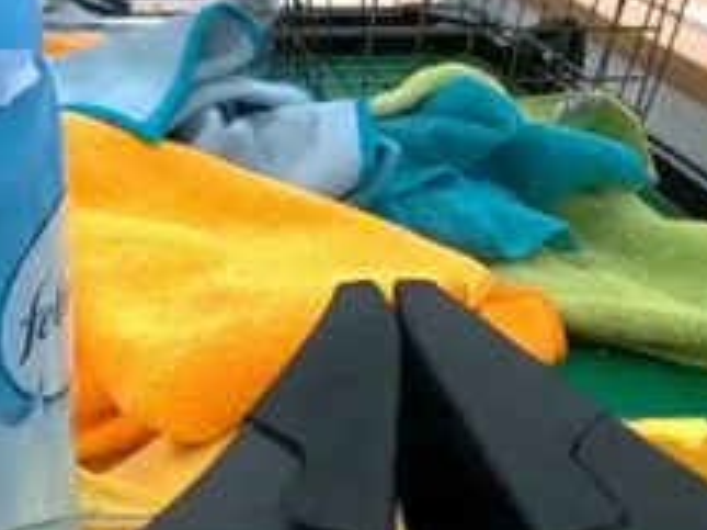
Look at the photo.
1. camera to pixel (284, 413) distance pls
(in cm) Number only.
7.7
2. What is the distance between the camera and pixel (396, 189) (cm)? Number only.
46.4
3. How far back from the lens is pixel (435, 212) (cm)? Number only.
46.8
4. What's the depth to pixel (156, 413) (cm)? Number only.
29.7
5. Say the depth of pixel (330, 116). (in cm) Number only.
43.0
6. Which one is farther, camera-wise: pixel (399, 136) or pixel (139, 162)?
pixel (399, 136)
